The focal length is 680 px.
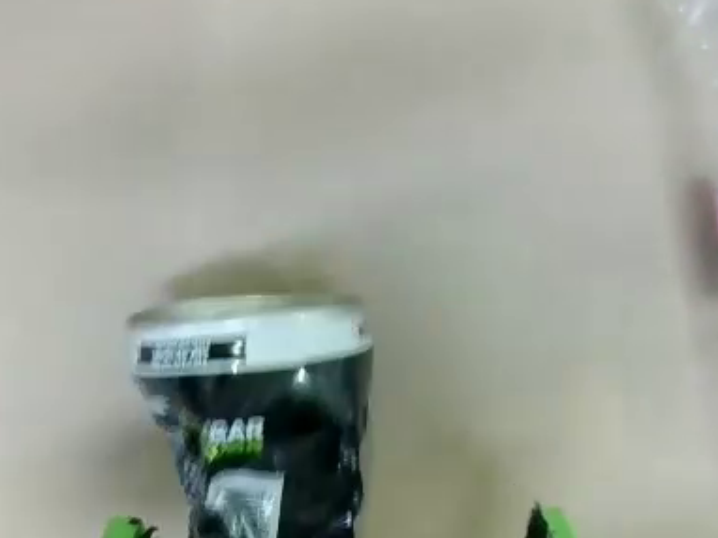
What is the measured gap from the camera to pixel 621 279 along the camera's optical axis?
18.6 centimetres

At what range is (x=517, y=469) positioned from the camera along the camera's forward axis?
0.188 meters

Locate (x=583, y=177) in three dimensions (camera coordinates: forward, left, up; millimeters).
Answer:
(183, -63, 26)

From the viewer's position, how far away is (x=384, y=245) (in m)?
0.181

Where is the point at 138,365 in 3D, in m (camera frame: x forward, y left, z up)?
(0.134, 0.045, -0.019)

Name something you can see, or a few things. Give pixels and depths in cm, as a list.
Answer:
- black crushed can (264, 505): 13.4 cm

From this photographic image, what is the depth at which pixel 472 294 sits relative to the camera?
18.3 cm

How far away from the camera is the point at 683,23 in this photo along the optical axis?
0.584 ft

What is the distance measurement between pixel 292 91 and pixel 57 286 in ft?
0.273

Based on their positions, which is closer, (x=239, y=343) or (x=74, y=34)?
(x=239, y=343)

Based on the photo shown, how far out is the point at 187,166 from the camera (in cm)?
17.6

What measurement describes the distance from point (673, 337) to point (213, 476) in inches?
5.45

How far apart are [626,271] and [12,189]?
175mm

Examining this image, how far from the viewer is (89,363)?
0.177m

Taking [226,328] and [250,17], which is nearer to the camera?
[226,328]

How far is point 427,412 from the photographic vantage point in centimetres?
18.5

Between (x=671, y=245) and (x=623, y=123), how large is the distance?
3.8cm
